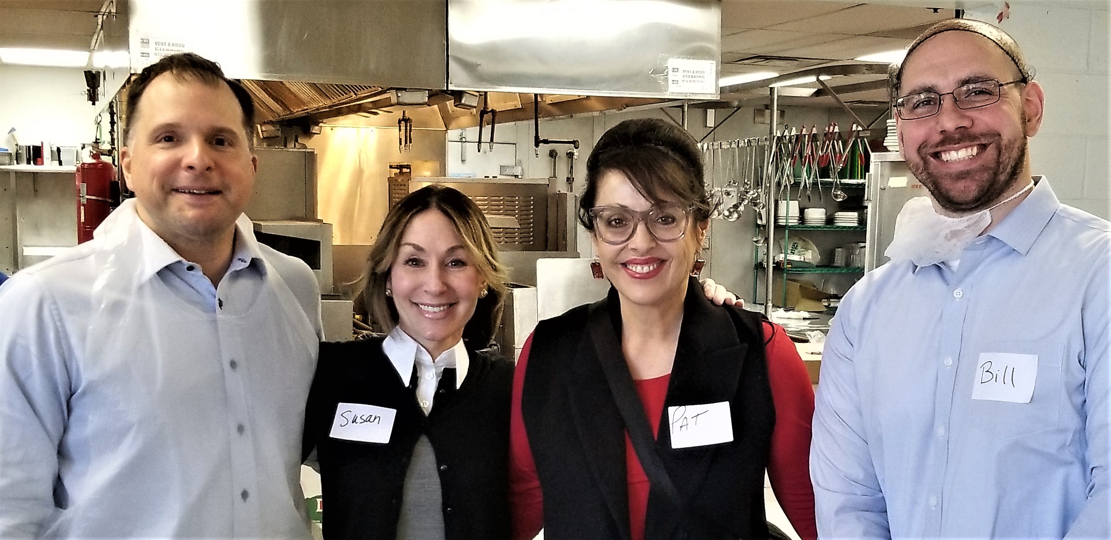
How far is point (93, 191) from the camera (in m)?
3.248
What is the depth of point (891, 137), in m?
3.935
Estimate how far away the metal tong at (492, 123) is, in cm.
338.7
